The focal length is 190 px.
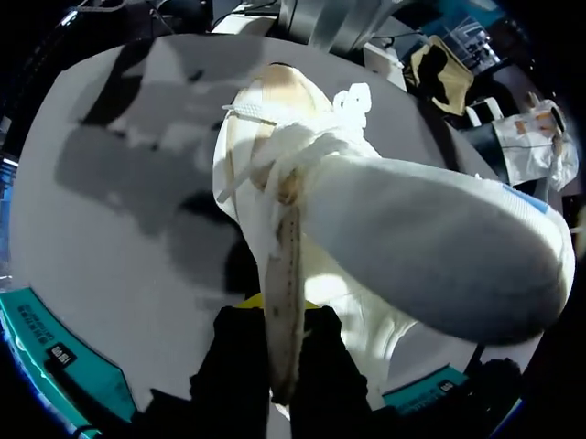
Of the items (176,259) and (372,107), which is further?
(372,107)

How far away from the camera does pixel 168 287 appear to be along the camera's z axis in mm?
183

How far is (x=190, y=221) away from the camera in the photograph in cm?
19.4

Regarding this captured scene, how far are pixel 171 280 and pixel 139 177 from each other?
0.13 m

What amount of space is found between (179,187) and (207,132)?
0.241ft

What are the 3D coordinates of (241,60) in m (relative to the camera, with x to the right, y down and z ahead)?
(-0.069, -0.240, 0.215)

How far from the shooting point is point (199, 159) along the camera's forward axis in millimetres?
199

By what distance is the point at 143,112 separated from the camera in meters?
0.19

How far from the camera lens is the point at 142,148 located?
0.18m

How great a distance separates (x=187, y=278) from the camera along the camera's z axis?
7.43 inches

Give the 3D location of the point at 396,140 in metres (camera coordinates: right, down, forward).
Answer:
(0.173, -0.124, 0.252)

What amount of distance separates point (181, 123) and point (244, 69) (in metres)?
0.12

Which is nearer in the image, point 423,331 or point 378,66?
point 423,331

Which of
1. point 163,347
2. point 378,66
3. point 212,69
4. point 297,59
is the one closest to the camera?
point 163,347

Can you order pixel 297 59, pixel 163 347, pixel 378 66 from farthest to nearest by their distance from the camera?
pixel 378 66
pixel 297 59
pixel 163 347

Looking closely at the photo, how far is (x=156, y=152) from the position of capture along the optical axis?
18.9 centimetres

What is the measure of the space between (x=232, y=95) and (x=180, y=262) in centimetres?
21.7

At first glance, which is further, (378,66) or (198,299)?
(378,66)

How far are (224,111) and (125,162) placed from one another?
0.15 m

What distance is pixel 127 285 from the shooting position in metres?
0.17

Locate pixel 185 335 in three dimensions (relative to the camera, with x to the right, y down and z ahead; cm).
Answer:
(-12.4, 14.2, 18.1)

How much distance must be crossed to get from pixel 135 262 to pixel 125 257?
18mm

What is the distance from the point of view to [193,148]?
19.9 cm
